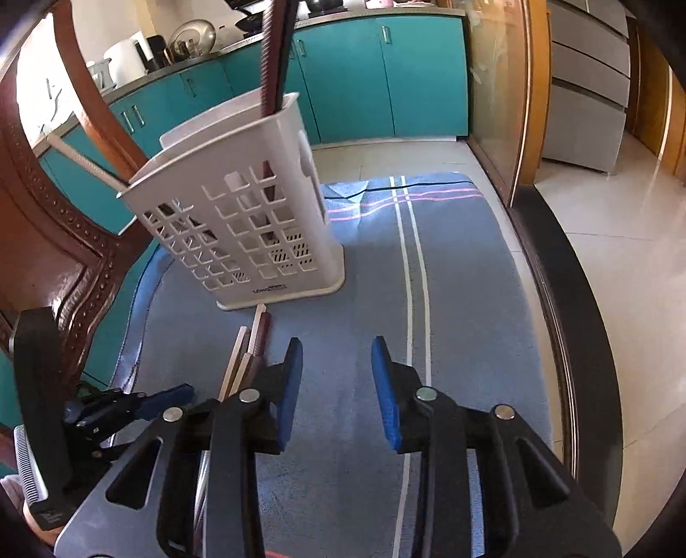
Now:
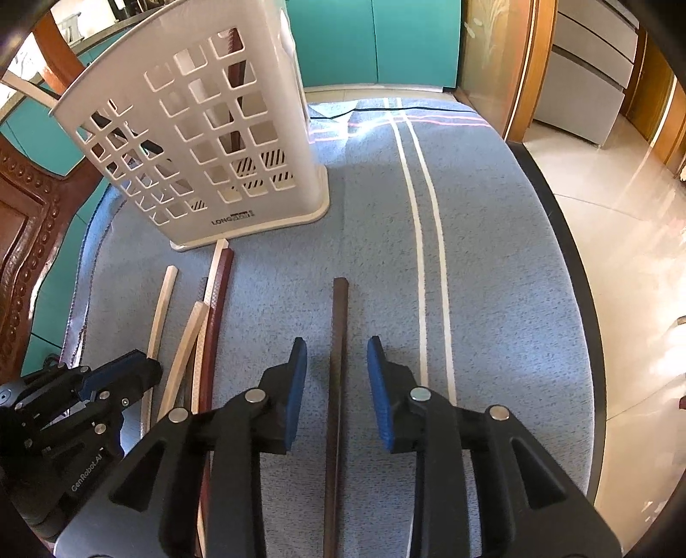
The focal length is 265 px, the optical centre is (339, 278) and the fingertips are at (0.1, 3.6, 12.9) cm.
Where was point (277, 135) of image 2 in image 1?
[303, 234]
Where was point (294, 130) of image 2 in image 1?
[315, 228]
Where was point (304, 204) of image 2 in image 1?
[324, 281]
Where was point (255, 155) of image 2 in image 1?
[287, 247]
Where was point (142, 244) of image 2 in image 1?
[191, 300]
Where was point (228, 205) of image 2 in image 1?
[266, 280]
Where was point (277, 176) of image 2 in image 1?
[303, 262]
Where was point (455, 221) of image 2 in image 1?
[441, 290]
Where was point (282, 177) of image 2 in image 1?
[307, 262]
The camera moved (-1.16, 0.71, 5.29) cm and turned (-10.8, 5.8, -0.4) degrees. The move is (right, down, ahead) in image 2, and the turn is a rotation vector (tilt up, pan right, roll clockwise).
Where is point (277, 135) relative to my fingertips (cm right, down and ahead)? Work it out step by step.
Same point in image 1: (303, 234)
Lens distortion: too large to triangulate
Estimated depth ~ 11.3 cm
Right of the camera ~ -3.0 cm
Down from the camera ~ -7.0 cm
Offset = (right, down, depth) - fingertips = (-3.0, -7.0, 11.3) - (0.1, 3.6, 12.9) = (-3.1, -10.6, -1.6) cm
Is that point where the fingertips would close? no
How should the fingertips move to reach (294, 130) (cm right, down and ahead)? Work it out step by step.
Same point in image 1: (315, 228)
Lens distortion: too large to triangulate
Estimated depth ~ 11.5 cm
Right of the camera ~ -2.2 cm
Down from the camera ~ -7.3 cm
Offset = (right, down, depth) - fingertips = (-2.2, -7.3, 11.5) - (0.1, 3.6, 12.9) = (-2.3, -10.9, -1.4) cm
Is that point where the fingertips would close? no
